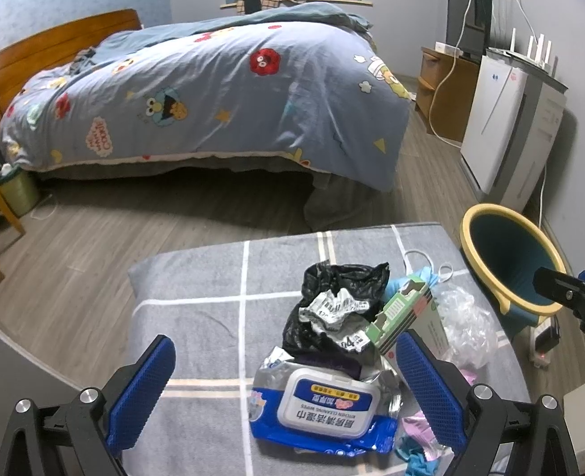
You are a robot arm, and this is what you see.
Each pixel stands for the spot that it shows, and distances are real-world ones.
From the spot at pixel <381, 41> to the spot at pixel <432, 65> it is 61.5 in.
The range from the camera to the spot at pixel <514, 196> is 32.3 in.
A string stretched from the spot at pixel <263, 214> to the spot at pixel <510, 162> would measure 35.8 in.
